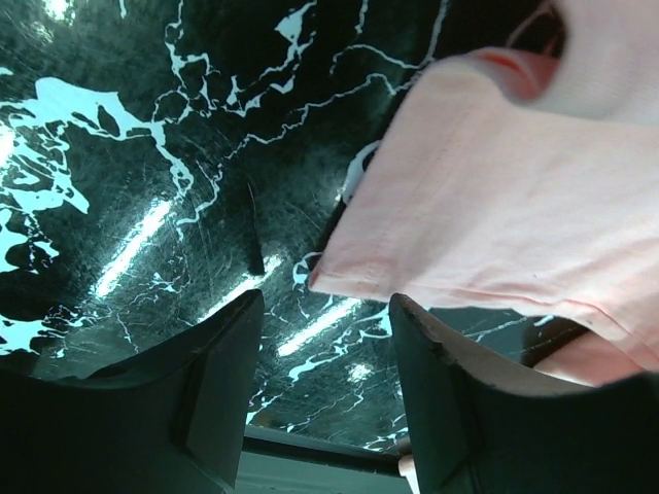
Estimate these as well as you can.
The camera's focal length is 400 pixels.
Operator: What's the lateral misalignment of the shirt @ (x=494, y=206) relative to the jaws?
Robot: Right 58 millimetres.
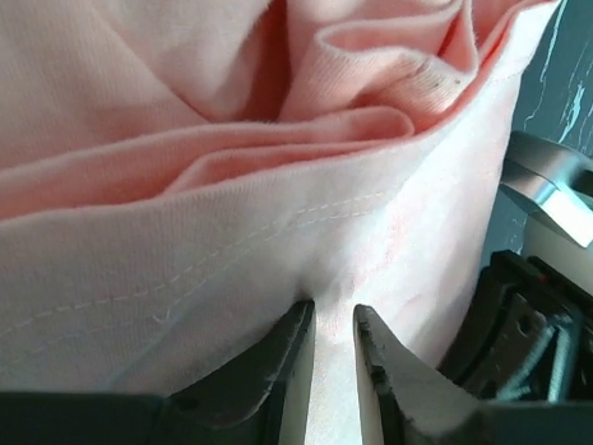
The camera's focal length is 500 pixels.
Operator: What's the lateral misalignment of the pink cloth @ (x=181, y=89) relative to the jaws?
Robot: Left 26 millimetres.
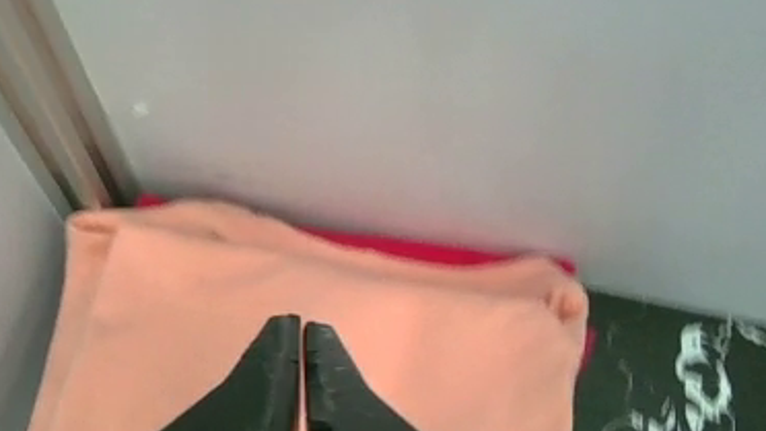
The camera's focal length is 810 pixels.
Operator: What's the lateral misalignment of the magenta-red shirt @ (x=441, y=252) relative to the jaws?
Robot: Right 66 millimetres.
